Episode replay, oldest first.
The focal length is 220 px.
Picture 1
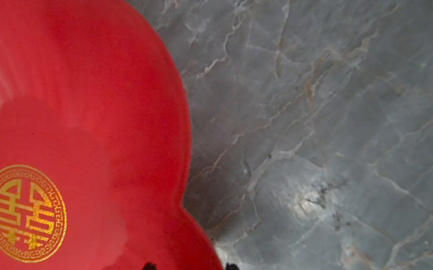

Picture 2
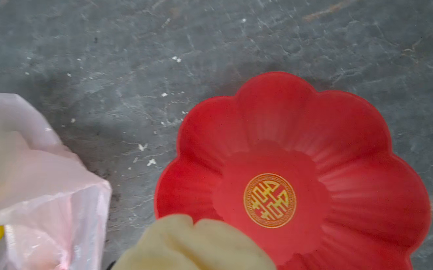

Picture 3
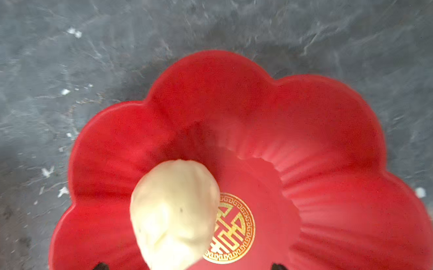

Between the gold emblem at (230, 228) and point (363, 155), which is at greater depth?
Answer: Looks like the gold emblem at (230, 228).
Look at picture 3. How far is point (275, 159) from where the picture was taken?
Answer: That's 7.7 in.
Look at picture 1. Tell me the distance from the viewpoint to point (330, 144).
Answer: About 4.6 in.
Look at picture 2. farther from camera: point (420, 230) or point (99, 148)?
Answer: It's point (99, 148).
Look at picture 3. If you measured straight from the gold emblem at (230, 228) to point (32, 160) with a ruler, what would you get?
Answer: About 7.9 in apart.
